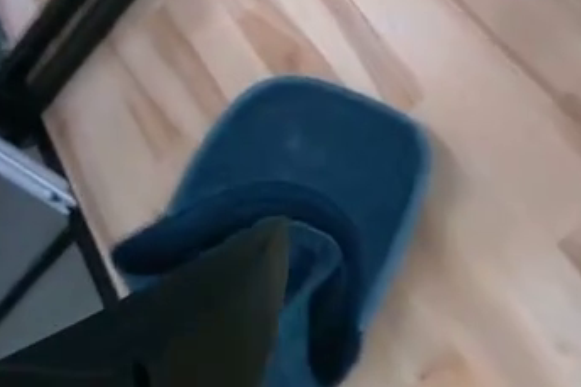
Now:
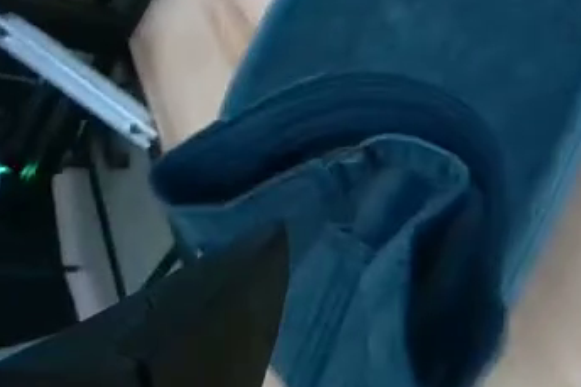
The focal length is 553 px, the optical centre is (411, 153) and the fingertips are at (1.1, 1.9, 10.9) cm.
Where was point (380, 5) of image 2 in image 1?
[285, 137]
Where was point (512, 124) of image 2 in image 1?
[366, 223]
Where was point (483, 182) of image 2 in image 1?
[351, 262]
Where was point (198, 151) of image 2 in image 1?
[159, 233]
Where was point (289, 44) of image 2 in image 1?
[221, 158]
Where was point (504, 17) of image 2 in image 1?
[364, 156]
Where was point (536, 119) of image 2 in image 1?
[381, 227]
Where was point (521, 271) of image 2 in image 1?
[371, 310]
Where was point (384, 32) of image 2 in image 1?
[287, 155]
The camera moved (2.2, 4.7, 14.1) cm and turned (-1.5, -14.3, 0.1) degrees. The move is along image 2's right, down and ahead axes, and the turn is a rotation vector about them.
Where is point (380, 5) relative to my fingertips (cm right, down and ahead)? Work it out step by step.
Match in image 1: (285, 137)
Lens distortion: small
Without the rotation = (285, 137) rotated by (1.5, 14.3, -0.1) degrees = (425, 123)
Parallax in y = 123 − 5 = 118 px
Pixels from centre = 123 − 153 = -30 px
Depth = (focal length × move down − pixels from centre × move ahead) ÷ parallax = (553 × 4.7 − (-30) × 14.1) ÷ 118 = (2599.1 − (-423)) ÷ 118 = 3022.1 ÷ 118 = 25.6 cm
Right of the camera = (x − centre x) × depth ÷ focal length = (380 − 411) × 25.6 ÷ 553 = -1.4 cm
Down from the camera = (y − centre y) × depth ÷ focal length = (5 − 153) × 25.6 ÷ 553 = -6.9 cm
From the fingertips = (right, down, depth) − fingertips = (-1.4, -6.9, 25.6) − (1.1, 1.9, 10.9) = (-2.5, -8.8, 14.7) cm
Is that point where the fingertips would close? no
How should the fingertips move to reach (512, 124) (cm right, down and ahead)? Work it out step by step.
Match in image 1: (366, 223)
Lens distortion: small
Without the rotation = (366, 223) rotated by (1.5, 14.3, -0.1) degrees = (505, 209)
Parallax in y = 209 − 124 = 85 px
Pixels from centre = 209 − 153 = 56 px
Depth = (focal length × move down − pixels from centre × move ahead) ÷ parallax = (553 × 4.7 − 56 × 14.1) ÷ 85 = (2599.1 − 789.6) ÷ 85 = 1809.5 ÷ 85 = 21.3 cm
Right of the camera = (x − centre x) × depth ÷ focal length = (512 − 411) × 21.3 ÷ 553 = 3.9 cm
Down from the camera = (y − centre y) × depth ÷ focal length = (124 − 153) × 21.3 ÷ 553 = -1.1 cm
From the fingertips = (right, down, depth) − fingertips = (3.9, -1.1, 21.3) − (1.1, 1.9, 10.9) = (2.8, -3.0, 10.4) cm
Is that point where the fingertips would close? no
